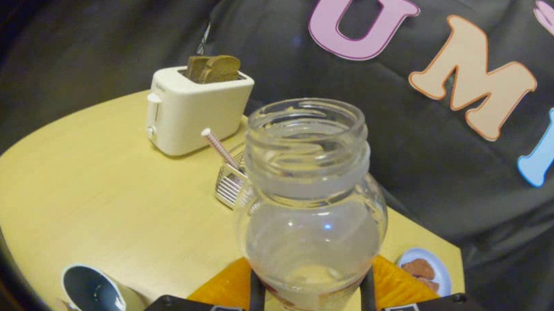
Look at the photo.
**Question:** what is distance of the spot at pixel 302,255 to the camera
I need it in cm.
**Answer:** About 8 centimetres from the camera.

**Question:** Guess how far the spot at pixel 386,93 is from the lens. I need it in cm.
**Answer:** Approximately 54 centimetres.

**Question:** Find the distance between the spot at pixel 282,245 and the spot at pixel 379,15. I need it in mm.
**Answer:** Roughly 681 millimetres in a straight line.

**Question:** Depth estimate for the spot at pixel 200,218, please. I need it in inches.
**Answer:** Close to 13 inches.

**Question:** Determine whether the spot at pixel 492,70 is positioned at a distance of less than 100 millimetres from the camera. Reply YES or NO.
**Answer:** NO.

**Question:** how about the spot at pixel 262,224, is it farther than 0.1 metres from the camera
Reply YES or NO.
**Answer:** NO.

